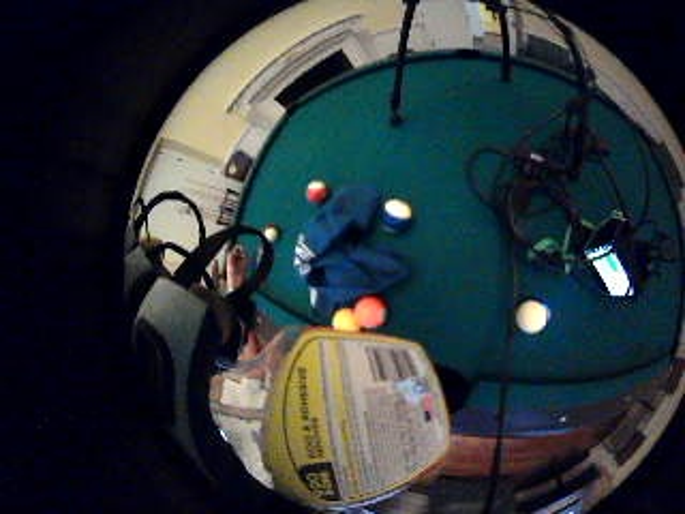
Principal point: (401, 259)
| the surface at column 354, row 172 behind the surface at column 486, row 292 (depth) | 0.14 m |
| farther of the surface at column 482, row 202 and the surface at column 469, row 382 | The surface at column 482, row 202 |
| depth at the surface at column 452, row 270 | 0.29 m |
